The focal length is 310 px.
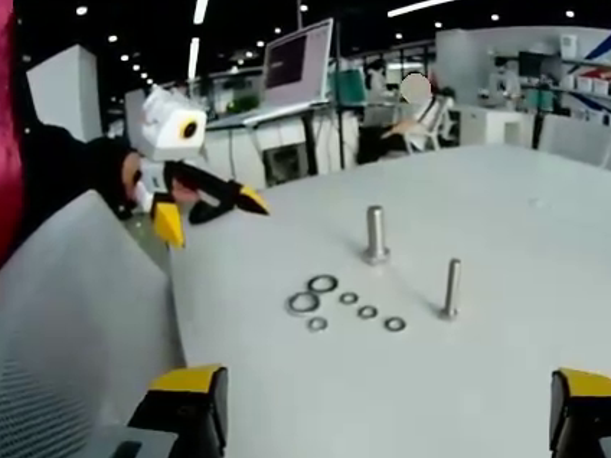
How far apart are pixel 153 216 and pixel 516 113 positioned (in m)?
3.664

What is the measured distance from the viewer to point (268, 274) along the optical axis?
365mm

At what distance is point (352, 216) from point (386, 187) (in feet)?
0.506

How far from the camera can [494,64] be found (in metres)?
3.280

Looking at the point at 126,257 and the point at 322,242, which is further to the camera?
the point at 322,242

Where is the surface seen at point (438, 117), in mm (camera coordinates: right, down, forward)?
(1187, -1059, 2502)

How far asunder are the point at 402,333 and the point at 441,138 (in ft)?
10.862

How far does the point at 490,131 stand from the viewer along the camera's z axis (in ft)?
8.466

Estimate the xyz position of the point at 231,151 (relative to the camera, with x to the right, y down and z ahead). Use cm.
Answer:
(-31.9, -31.6, 122.7)

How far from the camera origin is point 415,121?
7.851ft

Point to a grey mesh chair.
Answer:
(48, 379)

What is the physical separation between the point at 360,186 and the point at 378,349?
0.445m

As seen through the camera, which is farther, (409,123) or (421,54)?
(421,54)

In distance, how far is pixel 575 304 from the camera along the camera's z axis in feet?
0.686

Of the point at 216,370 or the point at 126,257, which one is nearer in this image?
the point at 216,370

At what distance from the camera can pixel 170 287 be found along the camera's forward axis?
381mm

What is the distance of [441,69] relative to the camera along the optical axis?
382.9 cm

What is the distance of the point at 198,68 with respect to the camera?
13.847 feet
